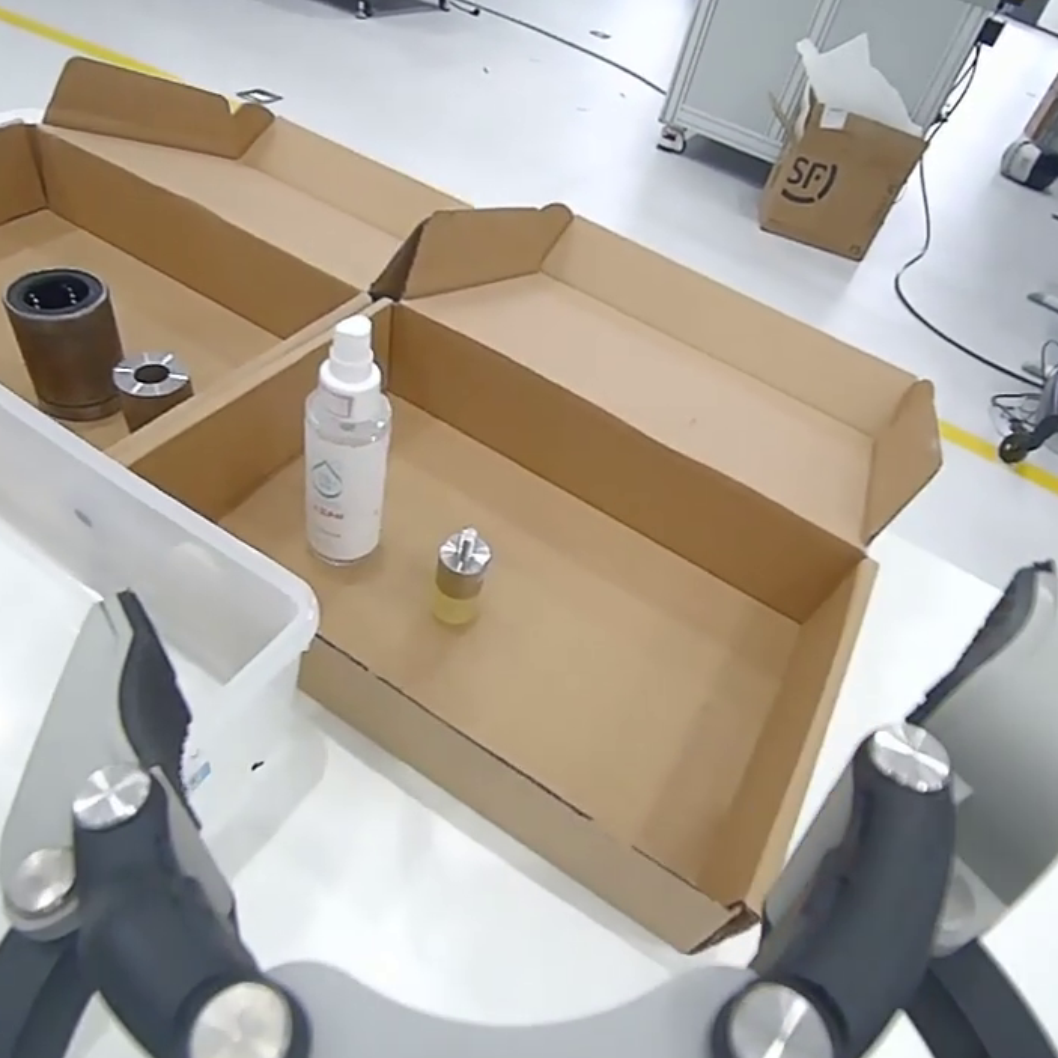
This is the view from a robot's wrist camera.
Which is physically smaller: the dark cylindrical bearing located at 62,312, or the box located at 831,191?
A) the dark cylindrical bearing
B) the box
A
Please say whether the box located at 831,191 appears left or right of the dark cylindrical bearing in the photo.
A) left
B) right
B
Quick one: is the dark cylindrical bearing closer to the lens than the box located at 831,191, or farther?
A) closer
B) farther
A
